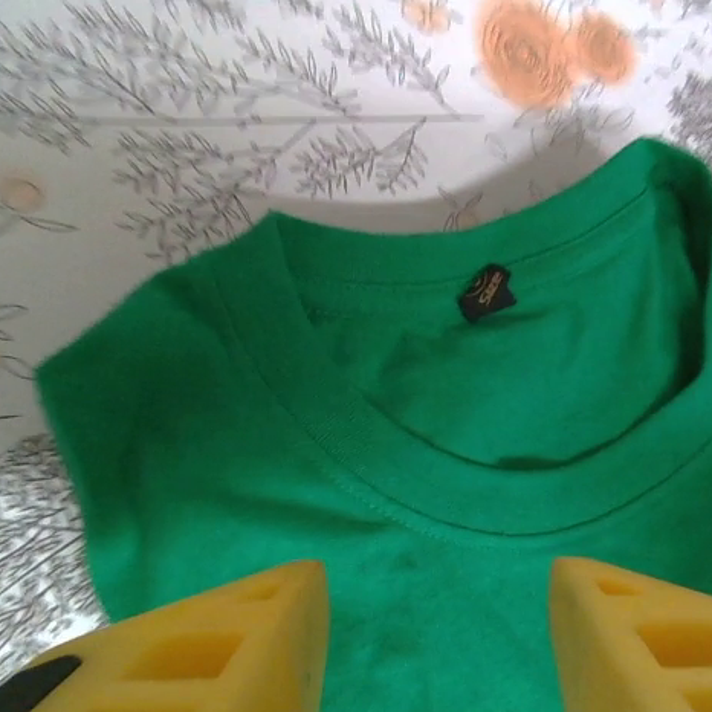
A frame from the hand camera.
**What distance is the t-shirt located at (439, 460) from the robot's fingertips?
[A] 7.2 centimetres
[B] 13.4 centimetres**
[A]

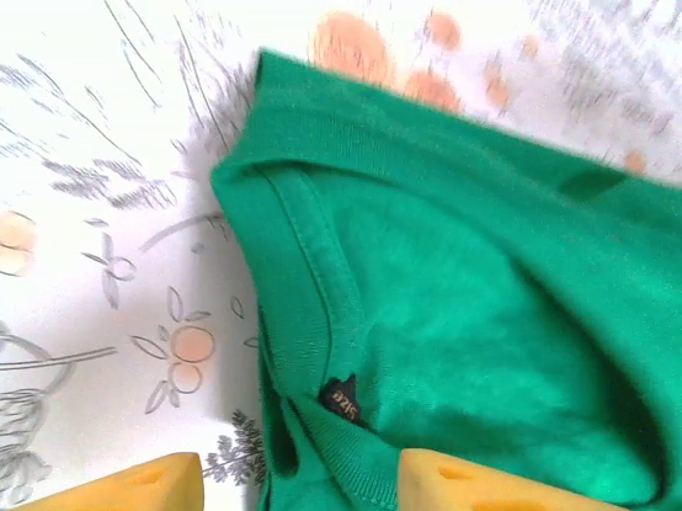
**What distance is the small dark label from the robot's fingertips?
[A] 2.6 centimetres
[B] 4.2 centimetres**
[B]

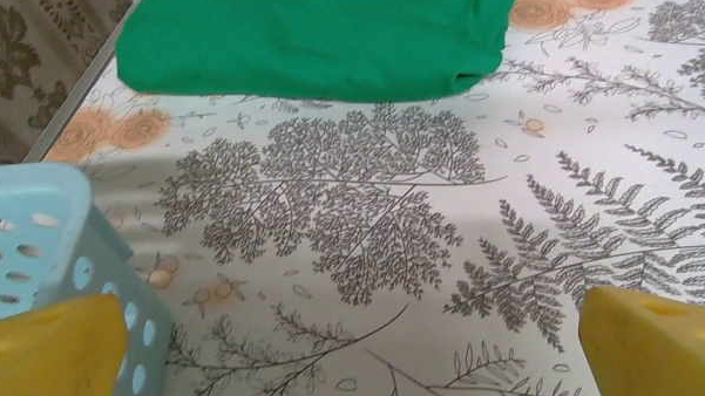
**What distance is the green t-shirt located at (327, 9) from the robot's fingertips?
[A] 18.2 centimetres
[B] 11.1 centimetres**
[A]

